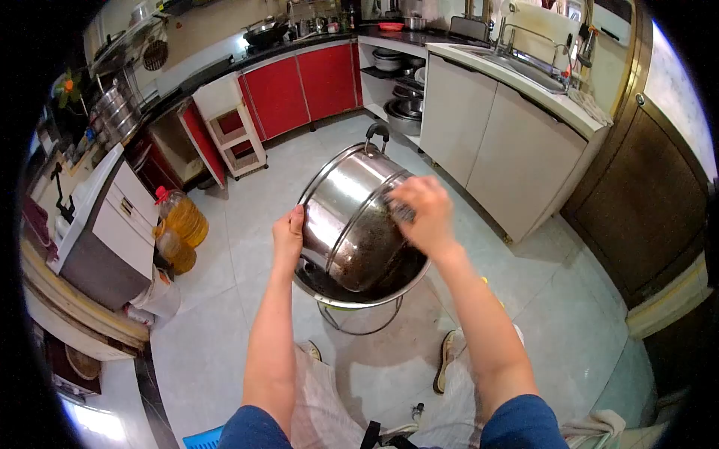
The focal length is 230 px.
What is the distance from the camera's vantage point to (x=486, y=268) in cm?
93.8

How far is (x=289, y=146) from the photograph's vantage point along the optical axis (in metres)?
1.509

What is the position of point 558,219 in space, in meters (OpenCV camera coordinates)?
(1.144, -0.094, 1.071)

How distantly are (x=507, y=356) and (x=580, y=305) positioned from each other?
3.724 feet

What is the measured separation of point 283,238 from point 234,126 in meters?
1.191

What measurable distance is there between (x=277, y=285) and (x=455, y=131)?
0.998m

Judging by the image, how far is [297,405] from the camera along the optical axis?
0.313 meters

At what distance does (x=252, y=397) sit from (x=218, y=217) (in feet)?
4.200

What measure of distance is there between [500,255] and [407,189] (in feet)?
2.773

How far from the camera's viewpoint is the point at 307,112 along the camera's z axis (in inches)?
57.56

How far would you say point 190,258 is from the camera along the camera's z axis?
1025 mm

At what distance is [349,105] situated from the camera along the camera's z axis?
1.578m

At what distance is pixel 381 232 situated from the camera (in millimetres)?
388

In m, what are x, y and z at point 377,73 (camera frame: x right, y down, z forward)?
(0.036, -1.131, 1.331)

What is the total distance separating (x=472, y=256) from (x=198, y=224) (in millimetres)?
1466

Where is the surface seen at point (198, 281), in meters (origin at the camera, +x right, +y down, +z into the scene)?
(-0.943, 0.255, 0.968)

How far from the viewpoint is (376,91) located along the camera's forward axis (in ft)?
4.807

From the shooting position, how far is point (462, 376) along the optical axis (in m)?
0.363
